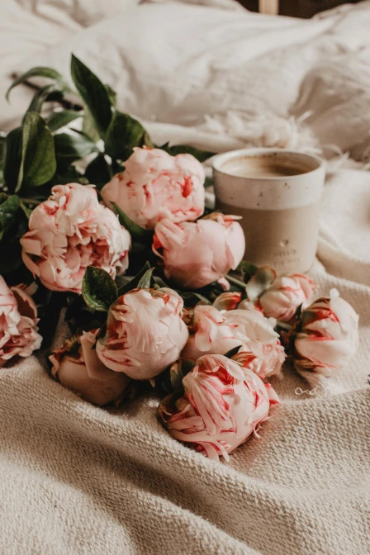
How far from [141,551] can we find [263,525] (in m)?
0.07

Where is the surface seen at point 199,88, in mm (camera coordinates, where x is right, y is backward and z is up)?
(23, -875, 302)

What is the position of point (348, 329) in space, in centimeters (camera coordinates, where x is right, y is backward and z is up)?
(12, -40, -4)

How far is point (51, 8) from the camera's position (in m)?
1.05

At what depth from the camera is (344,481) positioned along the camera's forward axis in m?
0.34

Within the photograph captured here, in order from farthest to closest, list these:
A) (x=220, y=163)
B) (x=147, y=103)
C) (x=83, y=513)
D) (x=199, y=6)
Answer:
(x=199, y=6) > (x=147, y=103) > (x=220, y=163) > (x=83, y=513)

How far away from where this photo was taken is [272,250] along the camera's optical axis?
52 centimetres

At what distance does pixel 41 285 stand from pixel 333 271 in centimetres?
33

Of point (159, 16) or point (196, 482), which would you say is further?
point (159, 16)

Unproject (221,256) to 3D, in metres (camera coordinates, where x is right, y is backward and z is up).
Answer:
(0.03, -0.40, 0.02)

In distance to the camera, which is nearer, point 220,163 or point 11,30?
point 220,163

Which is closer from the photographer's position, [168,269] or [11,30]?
[168,269]

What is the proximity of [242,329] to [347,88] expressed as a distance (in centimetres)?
57

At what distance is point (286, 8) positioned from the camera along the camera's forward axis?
1597mm

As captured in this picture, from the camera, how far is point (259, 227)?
0.51 metres

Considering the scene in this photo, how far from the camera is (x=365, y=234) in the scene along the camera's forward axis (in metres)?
0.66

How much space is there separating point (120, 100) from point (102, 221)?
1.97ft

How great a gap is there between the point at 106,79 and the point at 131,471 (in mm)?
737

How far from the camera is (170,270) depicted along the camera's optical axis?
1.34 feet

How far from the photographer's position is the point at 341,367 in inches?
16.6

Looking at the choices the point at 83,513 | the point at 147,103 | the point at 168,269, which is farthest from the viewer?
the point at 147,103

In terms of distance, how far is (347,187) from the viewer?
0.72 meters

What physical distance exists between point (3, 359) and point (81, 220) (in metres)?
0.13
